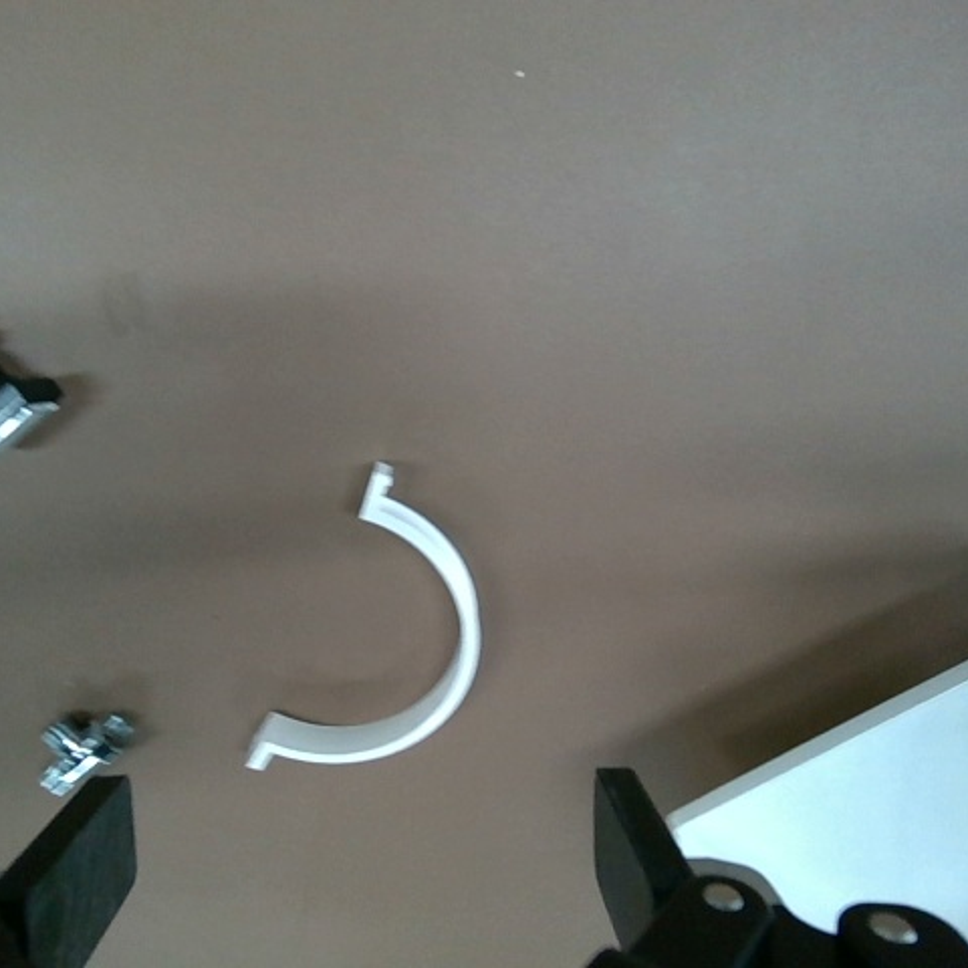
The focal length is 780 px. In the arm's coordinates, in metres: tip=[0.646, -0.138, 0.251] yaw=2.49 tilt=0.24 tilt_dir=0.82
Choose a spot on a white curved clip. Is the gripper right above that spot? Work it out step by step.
White curved clip: pixel (287, 737)
Going straight down, the gripper lands at: (408, 447)
Gap right in the picture ≈ -0.075 m
Gap up in the picture ≈ -0.172 m
Picture right, in the arm's axes = (cos(yaw), sin(yaw)) = (cos(2.49), sin(2.49)) = (-0.795, 0.606)
Picture up, in the arm's axes = (-sin(yaw), cos(yaw)) = (-0.606, -0.795)
Move = gap right * picture right + gap up * picture up = -0.075 * (-0.795, 0.606) + (-0.172) * (-0.606, -0.795) = (0.164, 0.091) m
New position = tip + move = (0.646, -0.138) + (0.164, 0.091) = (0.810, -0.047) m
Distance to move = sqrt(0.164^2 + 0.091^2) = 0.188 m
Lined up (within 0.02 m)? 0.188 >= 0.02, so no
